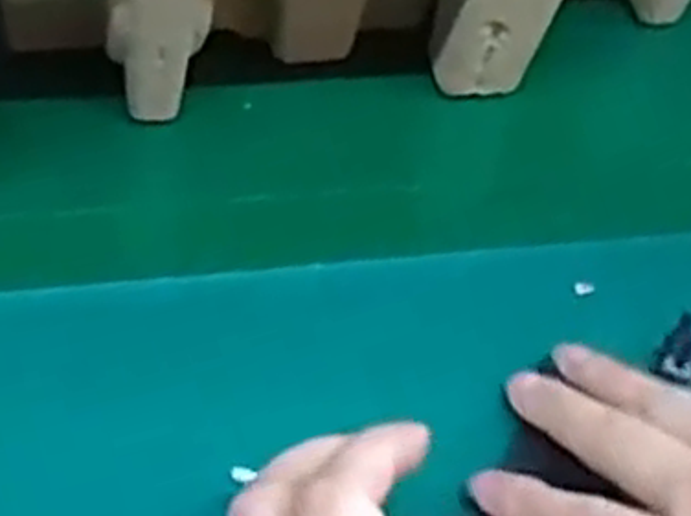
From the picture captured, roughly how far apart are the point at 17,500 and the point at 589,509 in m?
0.162

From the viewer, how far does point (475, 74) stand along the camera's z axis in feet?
1.649

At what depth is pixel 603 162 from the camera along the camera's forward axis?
0.552 m

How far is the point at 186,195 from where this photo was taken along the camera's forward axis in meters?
0.517

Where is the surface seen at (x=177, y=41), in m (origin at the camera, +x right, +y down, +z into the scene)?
(-0.060, -0.077, 0.447)

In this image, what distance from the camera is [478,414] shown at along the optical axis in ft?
1.378

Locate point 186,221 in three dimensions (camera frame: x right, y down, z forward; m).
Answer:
(-0.066, -0.015, 0.524)

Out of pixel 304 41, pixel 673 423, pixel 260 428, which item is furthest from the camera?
pixel 304 41

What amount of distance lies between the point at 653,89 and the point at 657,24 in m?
0.029

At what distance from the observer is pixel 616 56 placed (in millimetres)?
550

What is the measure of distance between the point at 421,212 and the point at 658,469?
8.23 inches

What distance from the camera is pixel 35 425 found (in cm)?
38.4

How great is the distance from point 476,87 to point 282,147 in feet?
0.268

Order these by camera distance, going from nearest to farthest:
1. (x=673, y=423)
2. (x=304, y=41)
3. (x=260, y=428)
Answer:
1. (x=673, y=423)
2. (x=260, y=428)
3. (x=304, y=41)

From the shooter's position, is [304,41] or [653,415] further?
[304,41]

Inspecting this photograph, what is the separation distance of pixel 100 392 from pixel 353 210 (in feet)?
0.571

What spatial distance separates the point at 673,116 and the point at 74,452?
0.979ft

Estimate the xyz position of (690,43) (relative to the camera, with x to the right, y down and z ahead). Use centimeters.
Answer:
(14.9, -9.3, 55.5)

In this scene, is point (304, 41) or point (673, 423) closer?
point (673, 423)

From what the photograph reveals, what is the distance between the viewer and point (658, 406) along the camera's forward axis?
0.377 meters

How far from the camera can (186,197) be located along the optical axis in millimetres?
517

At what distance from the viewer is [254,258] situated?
53.8 cm

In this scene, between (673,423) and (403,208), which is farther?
(403,208)
